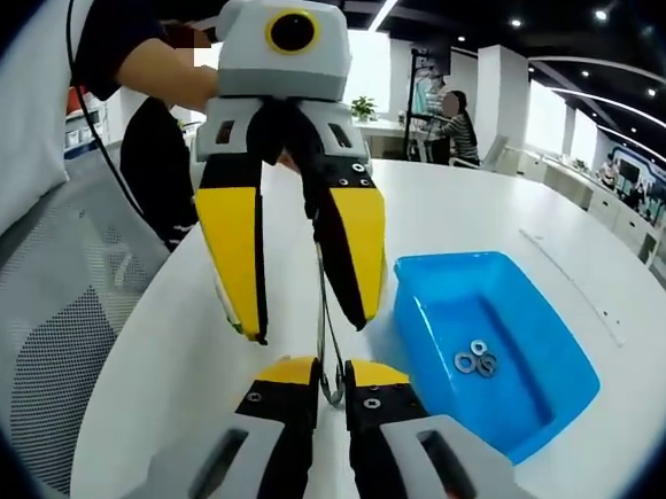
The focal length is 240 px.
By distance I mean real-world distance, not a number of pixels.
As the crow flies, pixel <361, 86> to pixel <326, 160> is 4.48 m.
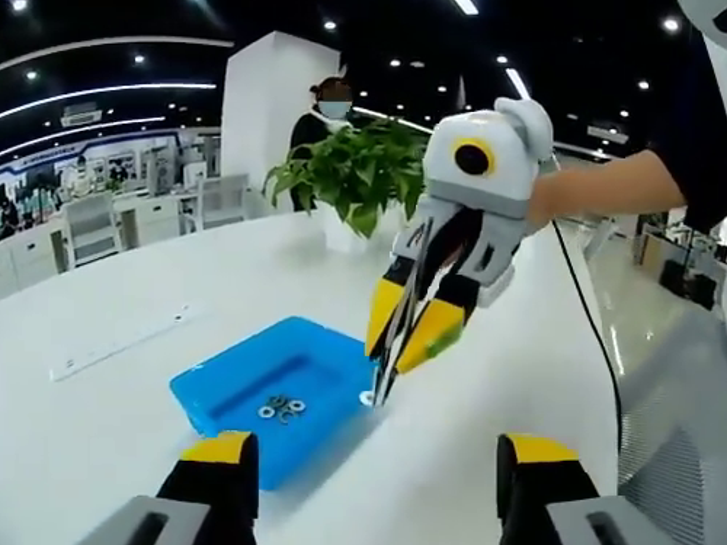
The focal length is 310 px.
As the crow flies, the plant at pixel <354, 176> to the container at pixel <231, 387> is 0.49 m.
